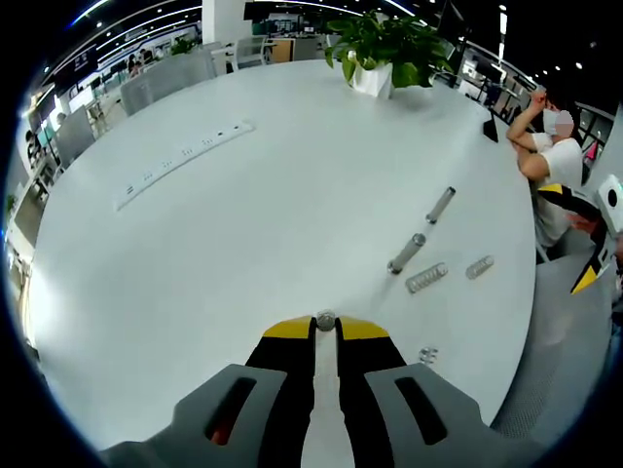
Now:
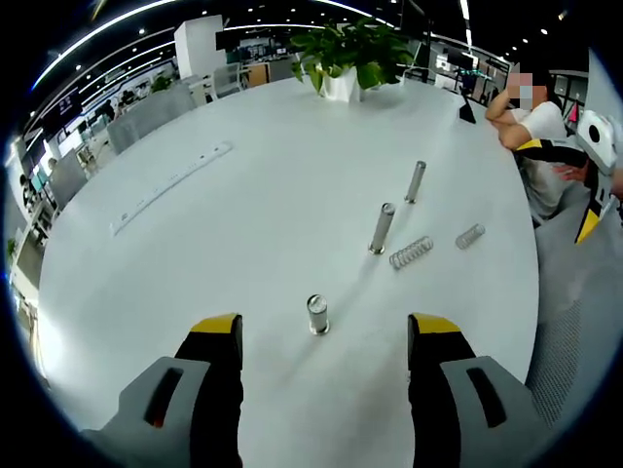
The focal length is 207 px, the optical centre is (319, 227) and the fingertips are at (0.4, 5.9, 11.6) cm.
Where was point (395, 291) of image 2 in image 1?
[406, 313]
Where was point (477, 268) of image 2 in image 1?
[480, 301]
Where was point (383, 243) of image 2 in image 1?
[403, 265]
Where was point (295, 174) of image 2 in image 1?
[319, 170]
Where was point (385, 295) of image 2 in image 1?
[395, 317]
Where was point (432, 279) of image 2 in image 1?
[440, 306]
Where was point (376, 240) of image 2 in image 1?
[397, 261]
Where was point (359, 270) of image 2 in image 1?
[376, 288]
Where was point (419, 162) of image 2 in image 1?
[449, 188]
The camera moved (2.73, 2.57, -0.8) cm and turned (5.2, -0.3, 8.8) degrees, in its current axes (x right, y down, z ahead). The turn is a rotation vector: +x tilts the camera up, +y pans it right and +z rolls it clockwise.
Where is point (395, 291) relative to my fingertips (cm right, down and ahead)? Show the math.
In image 1: (406, 313)
Lens distortion: too large to triangulate
Depth ≈ 17.3 cm
Right of the camera ≈ 6.9 cm
Down from the camera ≈ 5.8 cm
From the fingertips = (right, down, depth) − fingertips = (6.9, 5.8, 17.3) − (0.4, 5.9, 11.6) = (6.5, -0.1, 5.7) cm
Between the fingers? no
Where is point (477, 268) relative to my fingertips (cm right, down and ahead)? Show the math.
In image 1: (480, 301)
Lens distortion: too large to triangulate
Depth ≈ 18.1 cm
Right of the camera ≈ 17.9 cm
Down from the camera ≈ 4.6 cm
From the fingertips = (right, down, depth) − fingertips = (17.9, 4.6, 18.1) − (0.4, 5.9, 11.6) = (17.5, -1.3, 6.5) cm
Between the fingers? no
